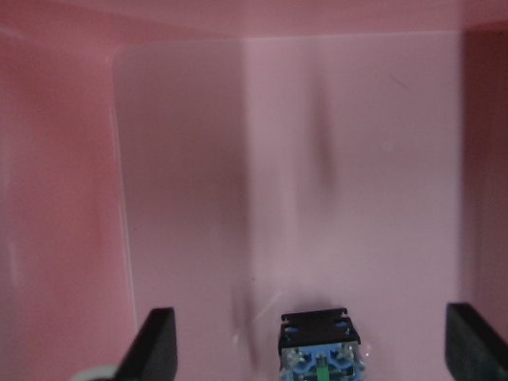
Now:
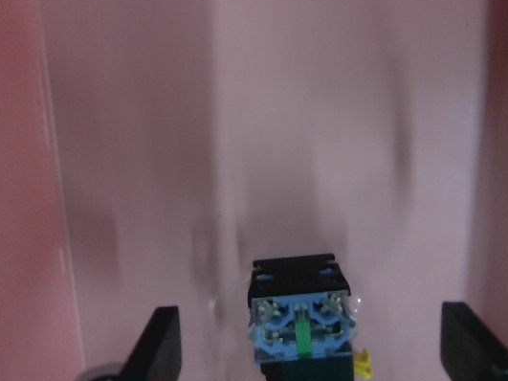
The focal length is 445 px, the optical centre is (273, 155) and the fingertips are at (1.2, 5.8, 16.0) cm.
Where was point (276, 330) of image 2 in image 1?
[301, 373]
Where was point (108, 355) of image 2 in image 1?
out of view
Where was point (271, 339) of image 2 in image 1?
[297, 380]
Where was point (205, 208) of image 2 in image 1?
[242, 271]
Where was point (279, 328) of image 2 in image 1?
[304, 372]
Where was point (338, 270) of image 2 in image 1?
[350, 323]
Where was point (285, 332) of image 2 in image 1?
[309, 375]
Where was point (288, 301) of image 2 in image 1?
[310, 350]
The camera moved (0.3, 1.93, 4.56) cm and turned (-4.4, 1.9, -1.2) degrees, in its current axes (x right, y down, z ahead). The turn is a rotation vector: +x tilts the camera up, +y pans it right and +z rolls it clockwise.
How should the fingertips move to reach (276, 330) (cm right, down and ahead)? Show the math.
Match in image 1: (301, 373)
Lens distortion: small
Corrected for the turn = (301, 373) rotated by (4.4, -1.9, 1.2) degrees = (281, 332)
Parallax in x = 281 - 276 = 5 px, too small to triangulate
Depth ≈ 14.9 cm
Right of the camera = (x - centre x) × depth / focal length = (276 - 273) × 14.9 / 445 = 0.1 cm
Down from the camera = (y - centre y) × depth / focal length = (330 - 155) × 14.9 / 445 = 5.9 cm
Offset = (right, down, depth) - fingertips = (0.1, 5.9, 14.9) - (1.2, 5.8, 16.0) = (-1.1, 0.1, -1.1) cm
Between the fingers? yes
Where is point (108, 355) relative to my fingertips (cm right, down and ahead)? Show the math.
Match in image 1: out of view, so can't triangulate
Depth ≈ 17.8 cm
Right of the camera = (x - centre x) × depth / focal length = (108 - 273) × 17.8 / 445 = -6.6 cm
Down from the camera = (y - centre y) × depth / focal length = (355 - 155) × 17.8 / 445 = 8.0 cm
Offset = (right, down, depth) - fingertips = (-6.6, 8.0, 17.8) - (1.2, 5.8, 16.0) = (-7.8, 2.2, 1.8) cm
Between the fingers? no
